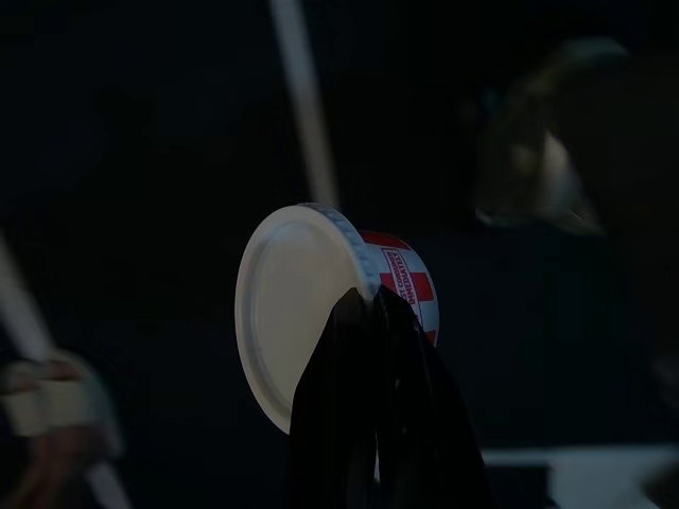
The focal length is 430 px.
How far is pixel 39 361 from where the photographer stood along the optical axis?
25.94 inches

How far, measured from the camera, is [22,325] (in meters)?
0.66

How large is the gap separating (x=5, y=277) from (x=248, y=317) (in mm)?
674

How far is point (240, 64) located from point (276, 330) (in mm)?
414

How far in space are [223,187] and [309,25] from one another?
0.21 meters

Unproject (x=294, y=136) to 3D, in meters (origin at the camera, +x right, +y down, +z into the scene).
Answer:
(-0.056, -0.135, 0.489)

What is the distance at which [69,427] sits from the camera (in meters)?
0.65

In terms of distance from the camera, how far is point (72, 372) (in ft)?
2.14

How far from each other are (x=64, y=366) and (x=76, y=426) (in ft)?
0.31

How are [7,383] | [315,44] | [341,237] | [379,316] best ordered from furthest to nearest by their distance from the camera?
[7,383] → [315,44] → [341,237] → [379,316]

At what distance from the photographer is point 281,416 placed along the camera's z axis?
143mm

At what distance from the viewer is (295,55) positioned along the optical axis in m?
0.46

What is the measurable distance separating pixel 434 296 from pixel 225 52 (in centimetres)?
43.9

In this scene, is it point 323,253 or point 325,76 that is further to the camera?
point 325,76

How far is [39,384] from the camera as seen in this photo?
0.65m

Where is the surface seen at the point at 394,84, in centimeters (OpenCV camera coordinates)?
(5.3, -18.0, 45.1)

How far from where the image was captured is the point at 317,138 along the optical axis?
484 millimetres

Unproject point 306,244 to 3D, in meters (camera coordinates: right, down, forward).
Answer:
(-0.012, -0.003, 0.134)

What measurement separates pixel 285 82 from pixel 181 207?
203mm

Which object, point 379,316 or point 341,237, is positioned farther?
point 341,237

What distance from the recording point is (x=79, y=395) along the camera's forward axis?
65.3 centimetres

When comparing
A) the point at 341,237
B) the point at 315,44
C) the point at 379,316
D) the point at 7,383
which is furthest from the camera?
the point at 7,383

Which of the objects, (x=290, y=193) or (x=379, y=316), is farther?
(x=290, y=193)
